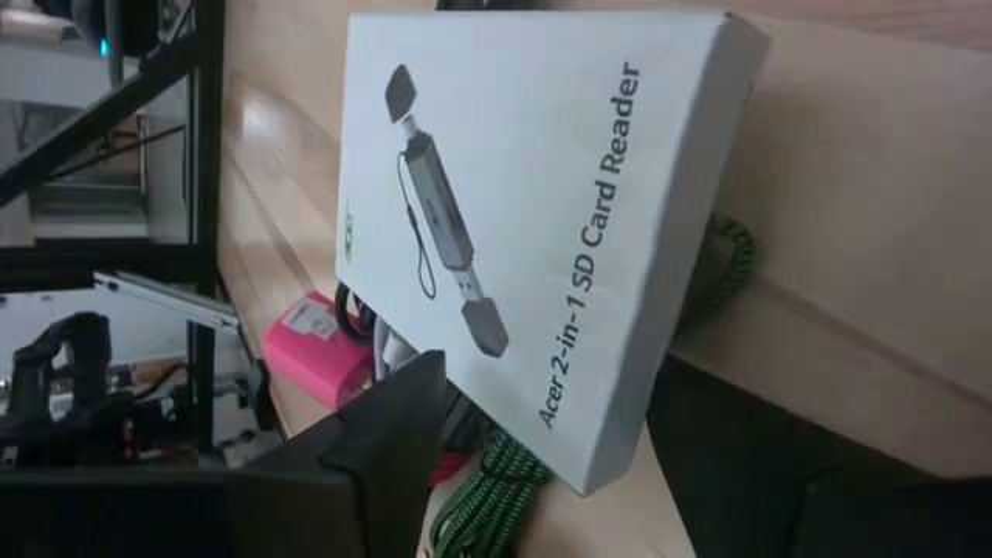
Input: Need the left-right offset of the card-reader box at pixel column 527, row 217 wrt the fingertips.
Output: Probably 0.5 centimeters to the left.
